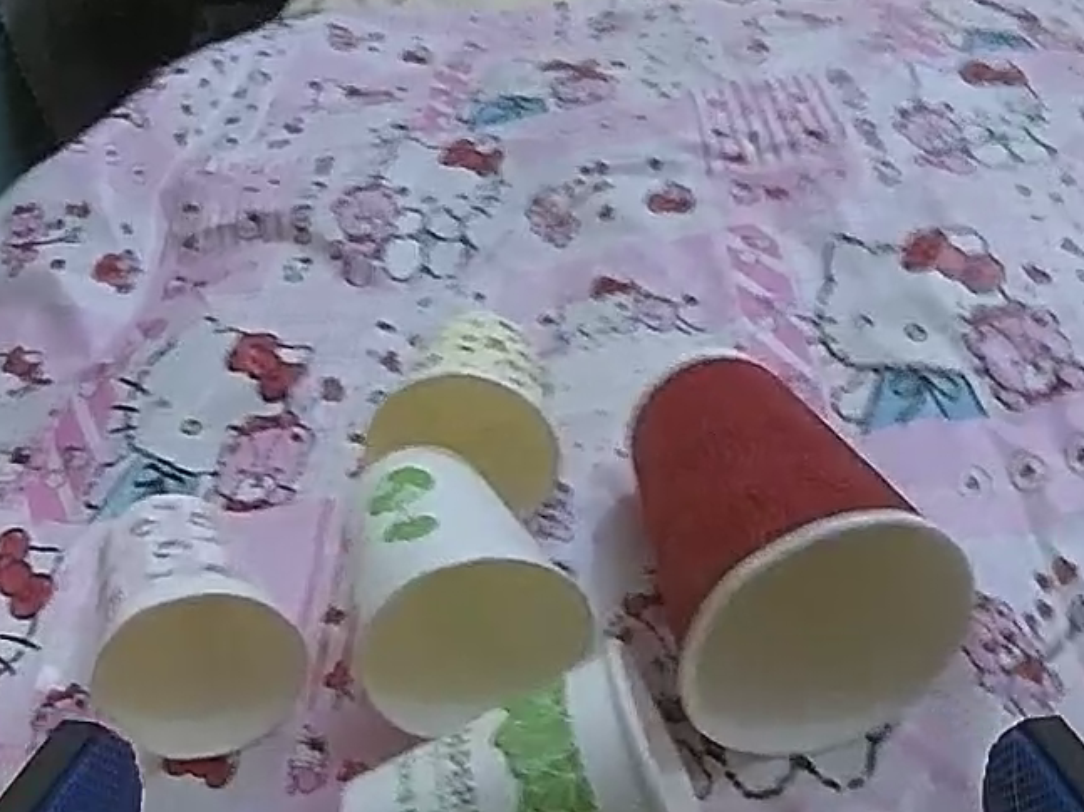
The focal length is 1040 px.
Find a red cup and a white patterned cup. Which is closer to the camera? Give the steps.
Red cup: pixel (820, 603), depth ≈ 26.4 cm
White patterned cup: pixel (466, 618), depth ≈ 29.3 cm
Compare the depths: 26.4 < 29.3
Closer: red cup
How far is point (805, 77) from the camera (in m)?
0.608
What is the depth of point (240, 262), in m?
0.569
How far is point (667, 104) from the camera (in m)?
0.621
